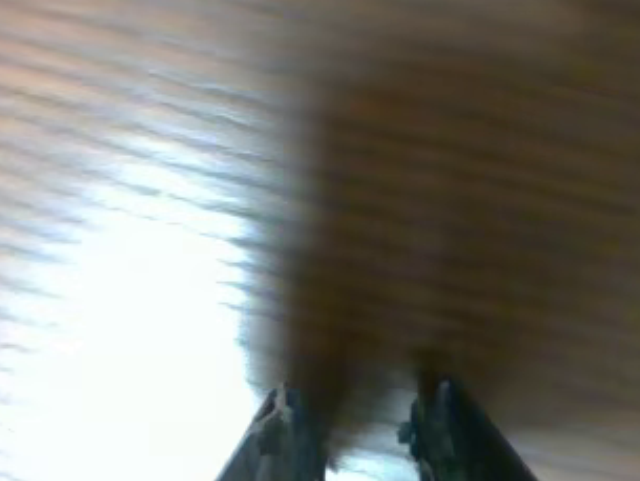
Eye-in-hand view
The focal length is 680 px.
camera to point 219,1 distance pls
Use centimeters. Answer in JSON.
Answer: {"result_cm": 8.0}
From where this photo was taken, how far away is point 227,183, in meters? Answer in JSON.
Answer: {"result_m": 0.087}
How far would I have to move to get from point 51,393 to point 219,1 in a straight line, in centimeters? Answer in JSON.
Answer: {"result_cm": 6.0}
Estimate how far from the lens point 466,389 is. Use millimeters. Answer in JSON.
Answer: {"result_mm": 92}
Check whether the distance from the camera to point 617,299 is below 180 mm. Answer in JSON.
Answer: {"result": true}
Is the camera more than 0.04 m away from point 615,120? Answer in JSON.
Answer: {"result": true}
